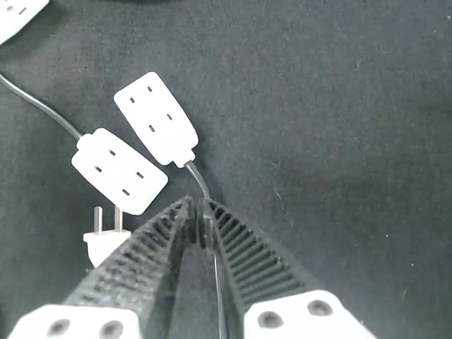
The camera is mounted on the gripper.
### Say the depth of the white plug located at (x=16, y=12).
Roughly 0.204 m from the viewpoint.

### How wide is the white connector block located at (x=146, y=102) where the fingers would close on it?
I'd put it at 0.030 m.

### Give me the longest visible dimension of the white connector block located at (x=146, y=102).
0.055 m or so.

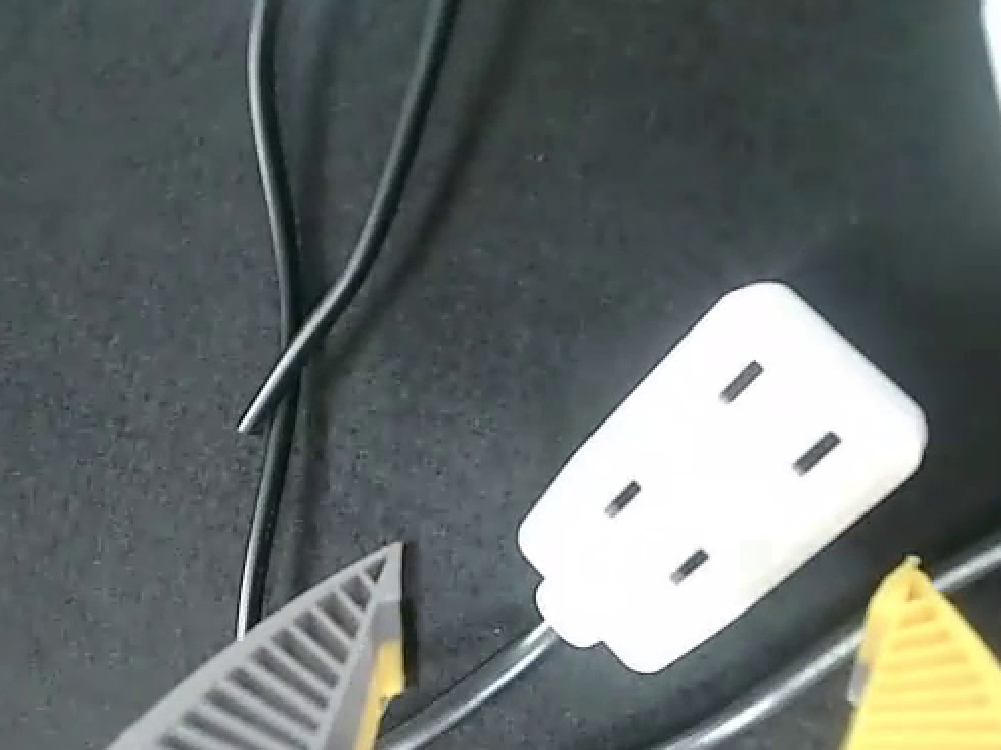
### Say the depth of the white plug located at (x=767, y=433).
Roughly 0.103 m from the viewpoint.

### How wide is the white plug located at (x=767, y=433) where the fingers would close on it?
I'd put it at 0.027 m.

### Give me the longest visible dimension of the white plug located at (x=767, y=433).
0.050 m or so.

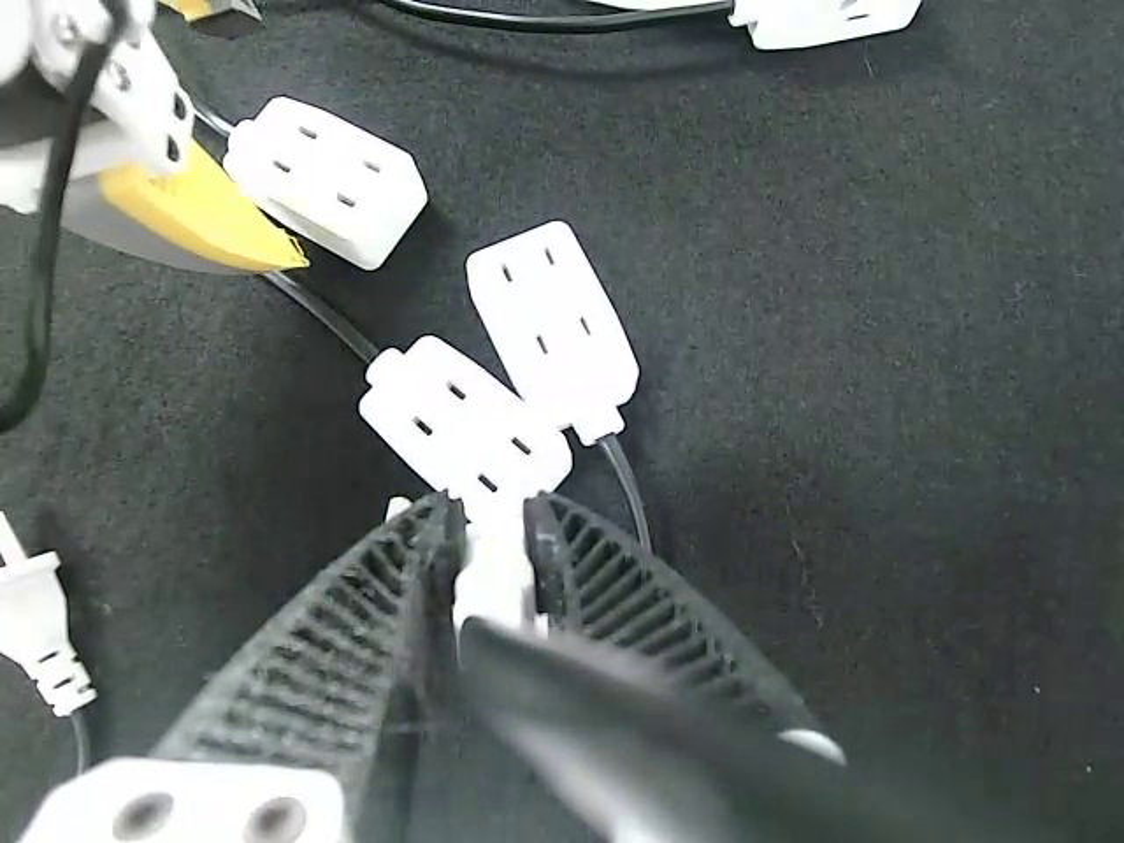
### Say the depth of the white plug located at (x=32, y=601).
Roughly 0.192 m from the viewpoint.

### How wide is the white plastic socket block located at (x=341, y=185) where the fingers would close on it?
I'd put it at 0.031 m.

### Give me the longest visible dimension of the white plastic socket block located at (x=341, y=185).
0.055 m or so.

